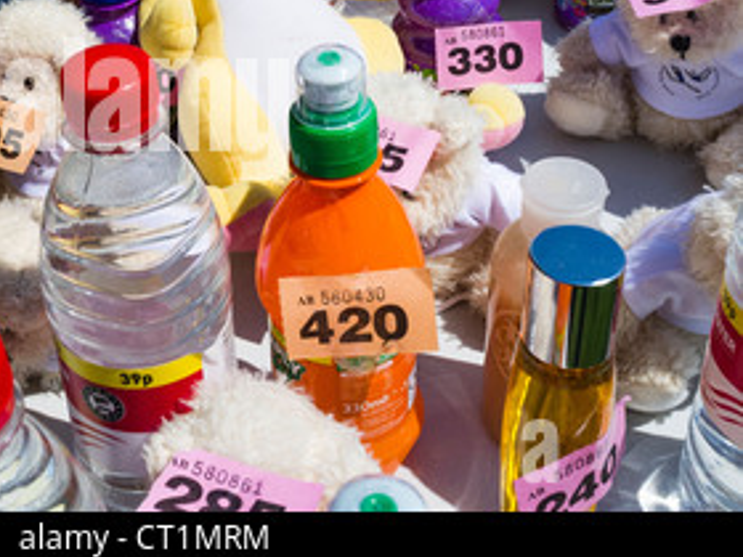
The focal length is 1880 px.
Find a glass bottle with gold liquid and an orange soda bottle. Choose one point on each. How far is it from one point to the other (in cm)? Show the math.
Glass bottle with gold liquid: at (561, 354), depth: about 69.3 cm
Orange soda bottle: at (340, 242), depth: about 74.0 cm
Offset across the image: about 8.6 cm
Depth offset = 74.0 - 69.3 = 4.7 cm
Distance = sqrt(offset across the image^2 + depth offset^2) = sqrt(8.6^2 + 4.7^2) = 9.8 cm
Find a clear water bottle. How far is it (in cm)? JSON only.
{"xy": [128, 269], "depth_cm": 74.2}
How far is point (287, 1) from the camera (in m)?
0.933
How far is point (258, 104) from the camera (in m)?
0.904
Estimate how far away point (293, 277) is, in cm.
74.7
